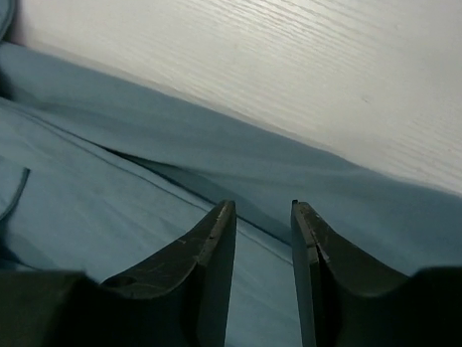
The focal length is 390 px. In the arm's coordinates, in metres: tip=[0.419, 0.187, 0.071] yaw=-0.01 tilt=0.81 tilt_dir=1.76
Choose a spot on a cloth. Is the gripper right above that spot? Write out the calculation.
Cloth: at (80, 168)
Where the gripper would land: (289, 185)
Gap right in the picture ≈ -0.124 m
Gap up in the picture ≈ 0.009 m
Picture right, in the arm's axes = (cos(yaw), sin(yaw)) = (cos(-0.01), sin(-0.01)) = (1.000, -0.010)
Picture up, in the arm's axes = (-sin(yaw), cos(yaw)) = (0.010, 1.000)
Move = gap right × picture right + gap up × picture up = -0.124 × (1.000, -0.010) + 0.009 × (0.010, 1.000) = (-0.124, 0.010) m
Target = tip + move = (0.419, 0.187) + (-0.124, 0.010) = (0.295, 0.197) m
Distance to move = √((-0.124)² + 0.010²) = 0.124 m
Lined up (within 0.02 m)? 0.124 ≥ 0.02, so no
